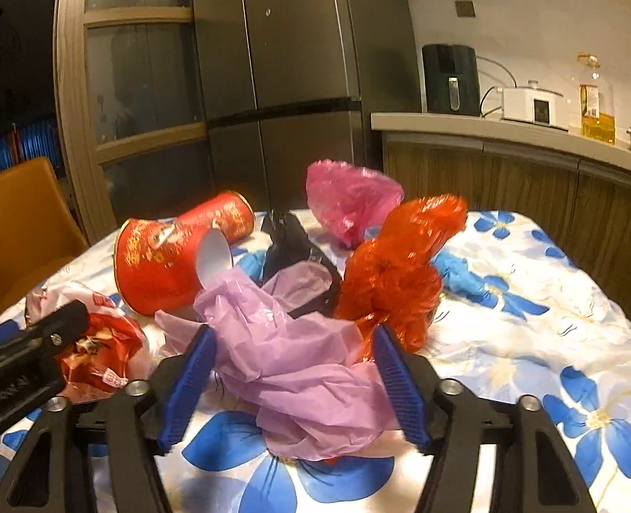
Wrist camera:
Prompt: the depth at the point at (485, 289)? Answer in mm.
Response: ~234 mm

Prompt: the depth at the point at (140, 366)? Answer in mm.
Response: ~144 mm

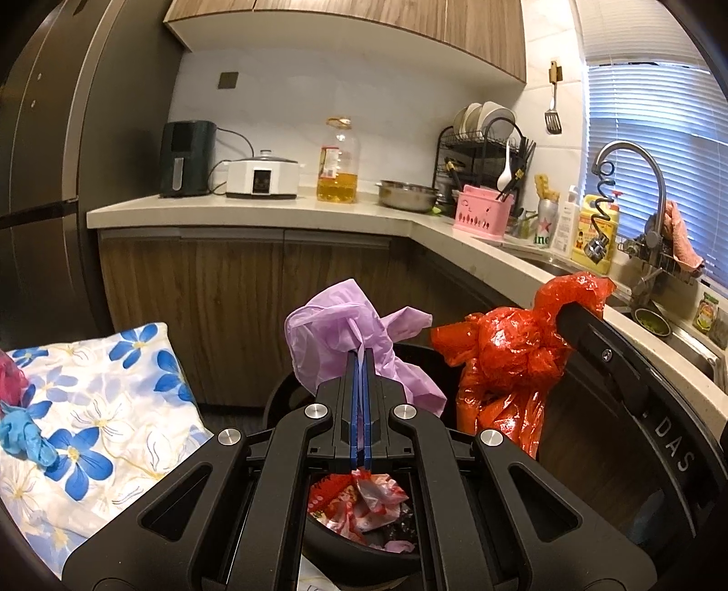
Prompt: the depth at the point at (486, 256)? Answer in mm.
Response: ~430 mm

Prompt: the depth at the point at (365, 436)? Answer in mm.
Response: ~75 mm

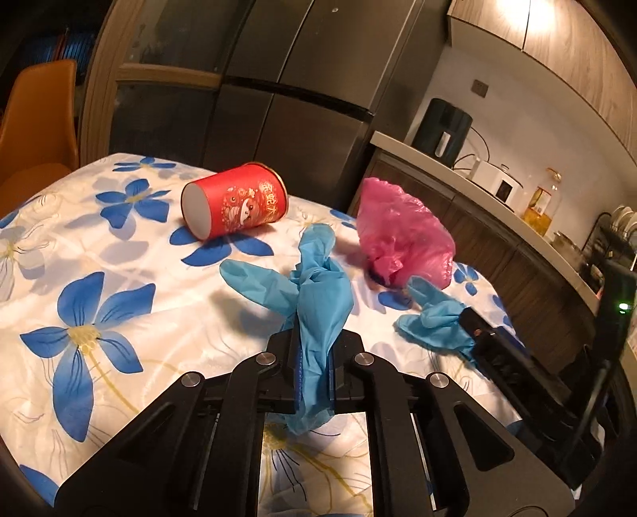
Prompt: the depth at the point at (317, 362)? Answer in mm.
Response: ~80 mm

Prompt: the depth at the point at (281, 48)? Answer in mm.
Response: ~647 mm

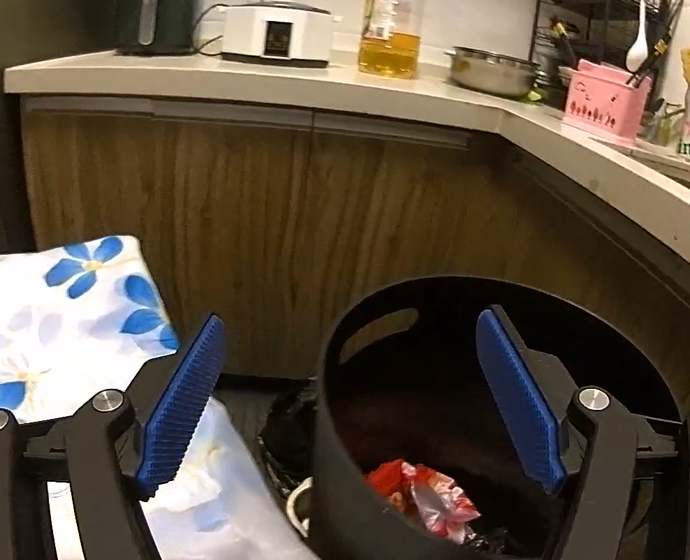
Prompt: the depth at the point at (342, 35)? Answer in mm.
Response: ~1088 mm

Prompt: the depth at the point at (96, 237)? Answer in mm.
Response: ~786 mm

